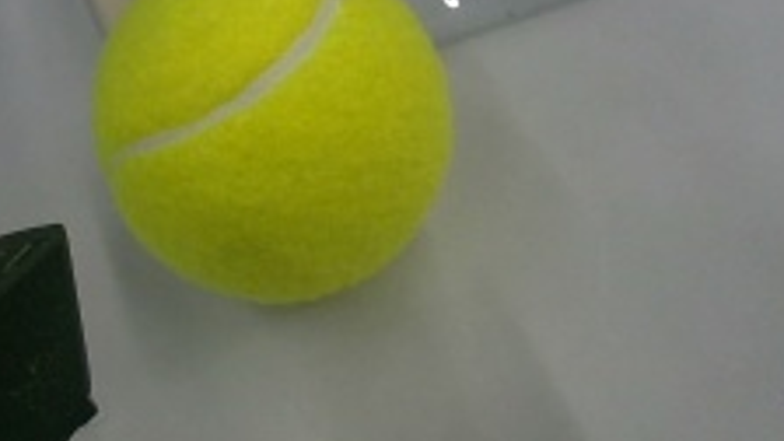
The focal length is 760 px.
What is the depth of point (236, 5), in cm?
11.8
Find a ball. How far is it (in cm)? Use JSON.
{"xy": [274, 120], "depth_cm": 11.6}
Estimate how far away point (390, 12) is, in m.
0.128
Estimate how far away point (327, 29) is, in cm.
11.9
